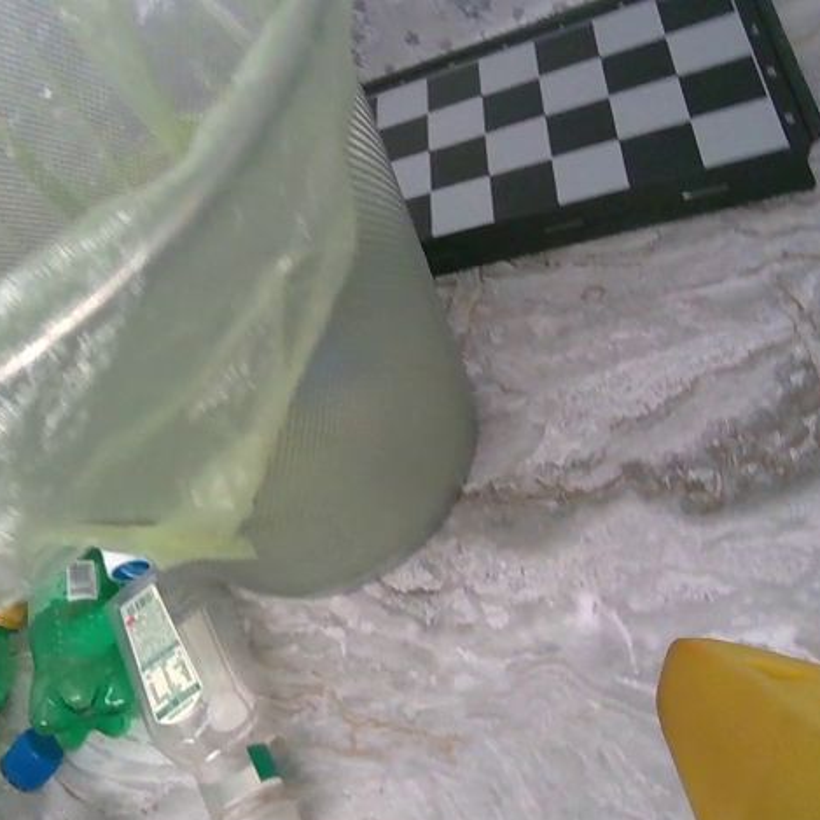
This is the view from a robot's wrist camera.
Cropping steadily from the left border, which object starts losing pixels first: the green bottle at (83,694) or the checkerboard card at (626,114)?
A: the checkerboard card B: the green bottle
Answer:
B: the green bottle
Measuring the gap starting at the gripper and ending at the checkerboard card at (626,114), which direction would the ruler point, from the camera's view, right or left?
A: left B: right
Answer:
B: right
From the camera's point of view, which way should the gripper move to reach the green bottle at (83,694), right or left?
A: left B: right
Answer:
A: left
